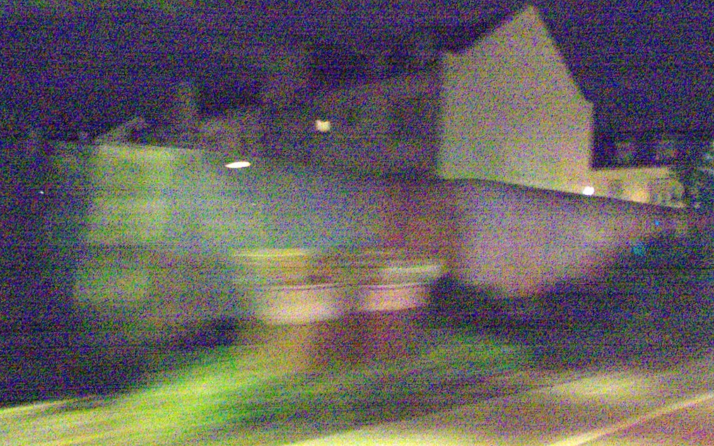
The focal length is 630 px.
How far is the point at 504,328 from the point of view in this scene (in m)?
6.55

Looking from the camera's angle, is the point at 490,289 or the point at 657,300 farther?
the point at 657,300

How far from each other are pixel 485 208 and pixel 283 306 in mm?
3161

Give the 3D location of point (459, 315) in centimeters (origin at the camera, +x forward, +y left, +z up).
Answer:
(659, -110, -94)

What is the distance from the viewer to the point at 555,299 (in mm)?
7718

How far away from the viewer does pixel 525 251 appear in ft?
24.9

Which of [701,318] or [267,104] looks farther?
[267,104]

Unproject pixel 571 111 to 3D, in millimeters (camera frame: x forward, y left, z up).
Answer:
(26973, -9413, 4724)

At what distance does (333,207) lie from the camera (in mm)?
6509

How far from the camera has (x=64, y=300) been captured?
22.1 ft

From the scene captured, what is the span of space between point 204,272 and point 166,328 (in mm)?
558

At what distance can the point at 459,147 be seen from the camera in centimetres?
2228

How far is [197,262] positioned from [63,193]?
227cm

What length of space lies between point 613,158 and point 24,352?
41282mm

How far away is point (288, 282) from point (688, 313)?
20.4 ft

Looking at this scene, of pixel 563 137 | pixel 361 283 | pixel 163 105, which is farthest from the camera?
pixel 163 105

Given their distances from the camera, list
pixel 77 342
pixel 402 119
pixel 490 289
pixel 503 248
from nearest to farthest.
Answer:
pixel 77 342
pixel 490 289
pixel 503 248
pixel 402 119

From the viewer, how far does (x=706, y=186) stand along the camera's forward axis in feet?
64.5

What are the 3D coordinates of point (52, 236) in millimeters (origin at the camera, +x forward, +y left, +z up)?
(7129, 3328, -148)

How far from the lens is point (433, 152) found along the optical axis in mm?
22221

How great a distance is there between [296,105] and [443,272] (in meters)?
22.5

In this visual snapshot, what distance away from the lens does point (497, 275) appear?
23.7ft

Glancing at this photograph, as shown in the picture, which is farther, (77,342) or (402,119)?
(402,119)
